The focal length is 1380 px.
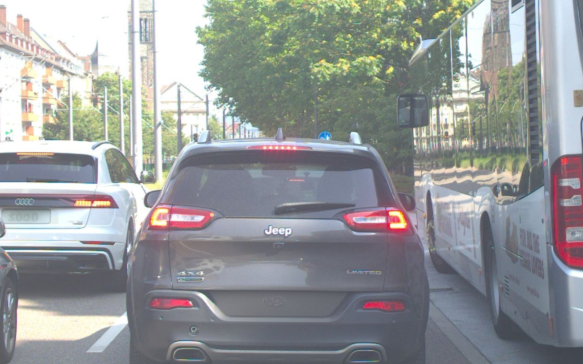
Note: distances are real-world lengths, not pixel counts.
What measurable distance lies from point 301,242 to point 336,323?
0.50 meters

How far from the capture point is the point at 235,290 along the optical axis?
25.7ft

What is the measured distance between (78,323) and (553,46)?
19.0 ft

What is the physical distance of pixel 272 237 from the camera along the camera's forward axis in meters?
7.82

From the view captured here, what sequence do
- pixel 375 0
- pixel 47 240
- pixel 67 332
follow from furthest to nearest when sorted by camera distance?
pixel 375 0, pixel 47 240, pixel 67 332

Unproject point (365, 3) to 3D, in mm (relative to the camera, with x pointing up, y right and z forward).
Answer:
(8150, 3409, 63584)

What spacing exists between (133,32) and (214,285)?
130 ft

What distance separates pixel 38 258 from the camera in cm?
1423

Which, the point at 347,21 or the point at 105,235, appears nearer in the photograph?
the point at 105,235

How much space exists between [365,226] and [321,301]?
1.63 feet

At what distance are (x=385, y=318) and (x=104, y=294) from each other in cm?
751

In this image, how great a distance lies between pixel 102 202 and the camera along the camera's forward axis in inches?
566

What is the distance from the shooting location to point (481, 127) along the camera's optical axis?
797 cm

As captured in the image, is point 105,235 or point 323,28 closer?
point 105,235

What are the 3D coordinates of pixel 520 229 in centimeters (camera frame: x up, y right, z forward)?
(-33, 161, 972)

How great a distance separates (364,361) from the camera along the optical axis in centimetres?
809

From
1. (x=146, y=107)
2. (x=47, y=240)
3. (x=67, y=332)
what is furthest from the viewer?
(x=146, y=107)

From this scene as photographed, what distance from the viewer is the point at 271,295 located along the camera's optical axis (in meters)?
7.86

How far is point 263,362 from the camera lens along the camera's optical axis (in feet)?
25.9

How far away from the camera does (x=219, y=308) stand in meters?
7.88

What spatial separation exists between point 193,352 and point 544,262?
2.40 meters

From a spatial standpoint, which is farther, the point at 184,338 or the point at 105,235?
the point at 105,235

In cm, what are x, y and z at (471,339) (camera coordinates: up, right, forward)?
(-132, 152, 1166)
